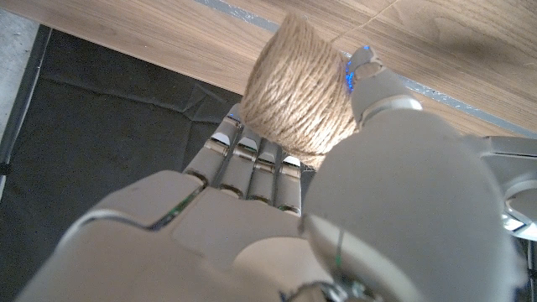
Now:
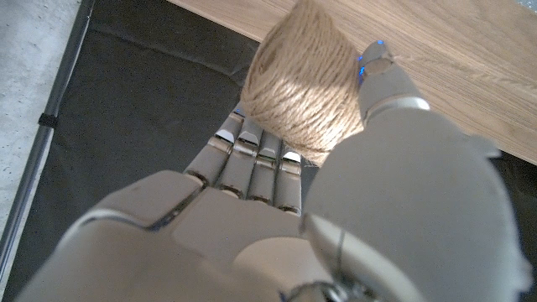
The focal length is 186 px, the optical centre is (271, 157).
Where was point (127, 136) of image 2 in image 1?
[85, 175]
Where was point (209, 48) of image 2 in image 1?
[161, 90]
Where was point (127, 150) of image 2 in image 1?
[86, 188]
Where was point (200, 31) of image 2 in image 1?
[151, 76]
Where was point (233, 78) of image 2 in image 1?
[186, 114]
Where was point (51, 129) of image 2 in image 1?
[3, 176]
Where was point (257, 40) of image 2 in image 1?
[203, 82]
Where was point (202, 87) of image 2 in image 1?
[157, 124]
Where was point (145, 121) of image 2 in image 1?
[103, 159]
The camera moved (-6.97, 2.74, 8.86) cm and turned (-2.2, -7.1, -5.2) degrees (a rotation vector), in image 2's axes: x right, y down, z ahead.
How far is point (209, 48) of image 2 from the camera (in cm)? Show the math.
Same point in image 1: (161, 90)
Lens distortion: small, but non-square pixels can throw off triangulation
Estimated depth ~ 44.5 cm
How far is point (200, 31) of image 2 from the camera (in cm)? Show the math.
Same point in image 1: (151, 76)
Lens distortion: small, but non-square pixels can throw off triangulation
Estimated depth ~ 44.4 cm
